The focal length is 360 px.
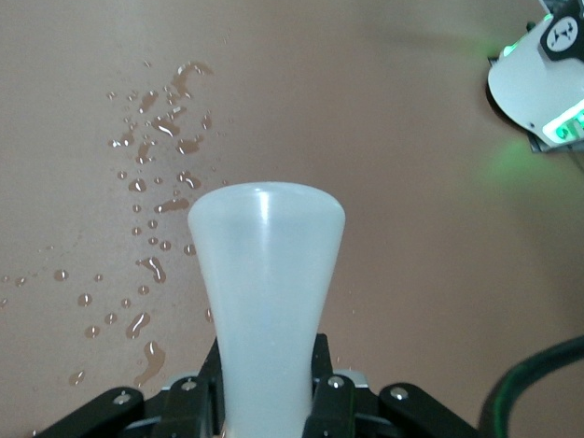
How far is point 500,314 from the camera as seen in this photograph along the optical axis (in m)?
0.409

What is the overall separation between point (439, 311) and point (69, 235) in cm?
38.5

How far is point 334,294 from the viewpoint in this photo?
0.373 meters

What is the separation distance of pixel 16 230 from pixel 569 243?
0.642 metres

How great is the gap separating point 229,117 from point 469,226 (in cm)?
32.5

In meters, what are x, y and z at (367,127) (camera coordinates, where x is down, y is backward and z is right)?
(-0.121, -0.475, 0.099)

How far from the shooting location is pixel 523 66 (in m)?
0.496

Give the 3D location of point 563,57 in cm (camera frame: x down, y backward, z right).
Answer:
(-20.3, -44.8, 34.1)

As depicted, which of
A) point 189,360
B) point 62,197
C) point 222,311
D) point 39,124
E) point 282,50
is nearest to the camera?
point 222,311

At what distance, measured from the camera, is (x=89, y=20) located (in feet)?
1.448

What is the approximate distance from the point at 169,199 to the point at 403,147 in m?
0.302

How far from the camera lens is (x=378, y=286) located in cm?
38.8

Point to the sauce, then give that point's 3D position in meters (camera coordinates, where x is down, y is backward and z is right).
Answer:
(266,304), at (0.030, -0.125, -0.009)

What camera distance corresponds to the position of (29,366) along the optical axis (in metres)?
0.290

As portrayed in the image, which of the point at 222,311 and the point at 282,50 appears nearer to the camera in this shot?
the point at 222,311

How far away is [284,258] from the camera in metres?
0.128

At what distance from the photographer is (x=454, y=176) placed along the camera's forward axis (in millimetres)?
475

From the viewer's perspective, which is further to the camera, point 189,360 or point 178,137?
point 178,137
